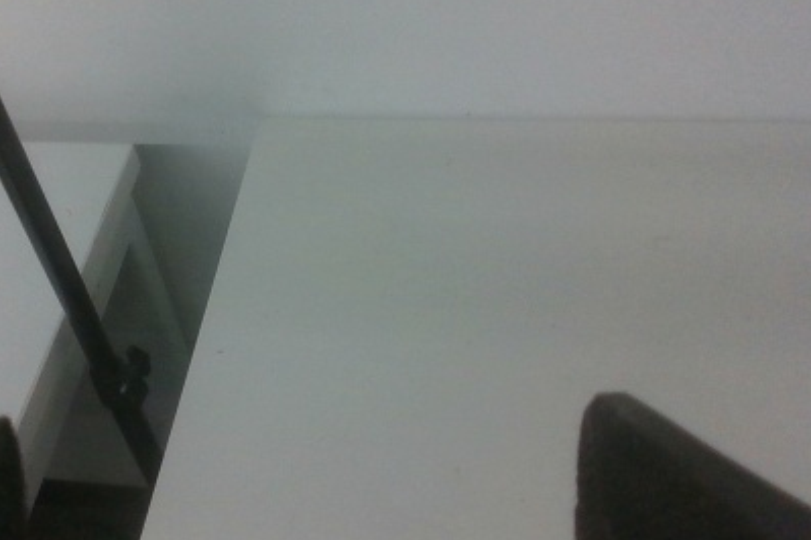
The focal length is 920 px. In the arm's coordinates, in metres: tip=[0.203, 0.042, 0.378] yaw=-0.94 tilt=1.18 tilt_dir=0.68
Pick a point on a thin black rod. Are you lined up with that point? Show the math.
Thin black rod: pixel (5, 161)
Going straight down, the gripper lands: below the picture
Error right in the picture ≈ -0.177 m
Error up in the picture ≈ 0.327 m
Picture right, in the arm's axes = (cos(yaw), sin(yaw)) = (cos(-0.94), sin(-0.94)) = (0.590, -0.808)
Picture up, in the arm's axes = (-sin(yaw), cos(yaw)) = (0.808, 0.590)
Move = error right * picture right + error up * picture up = -0.177 * (0.590, -0.808) + 0.327 * (0.808, 0.590) = (0.160, 0.336) m
New position = tip + move = (0.203, 0.042) + (0.160, 0.336) = (0.363, 0.378) m
Length of the move = sqrt(0.160^2 + 0.336^2) = 0.372 m
Lined up (within 0.02 m)? 0.372 >= 0.02, so no
